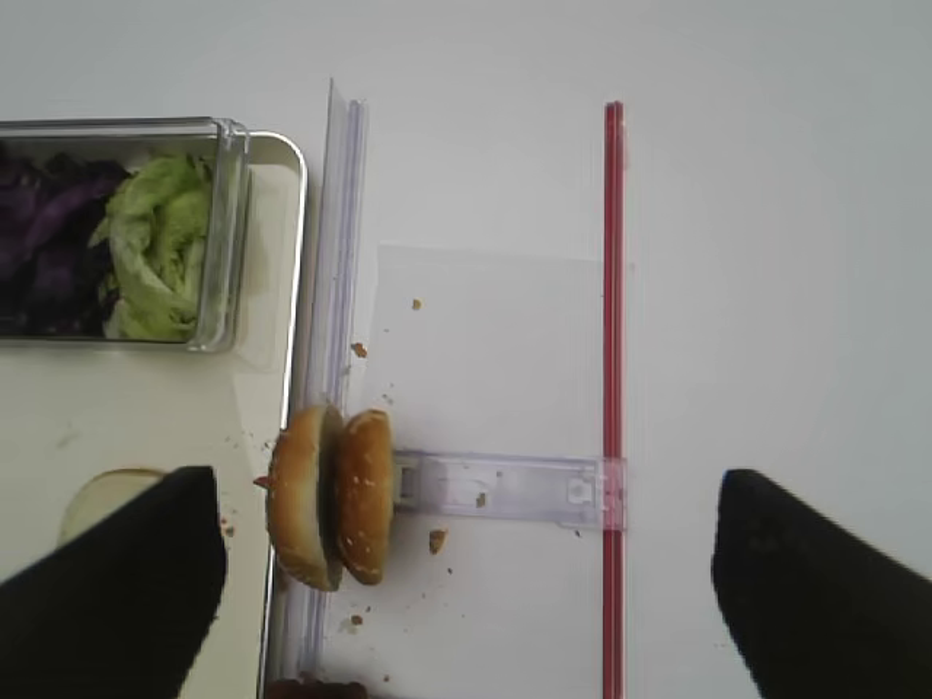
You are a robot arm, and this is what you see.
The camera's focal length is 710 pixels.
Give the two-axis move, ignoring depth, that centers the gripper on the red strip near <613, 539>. right 8.1cm; down 17.8cm
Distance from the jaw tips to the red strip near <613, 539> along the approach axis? approximately 22.2cm
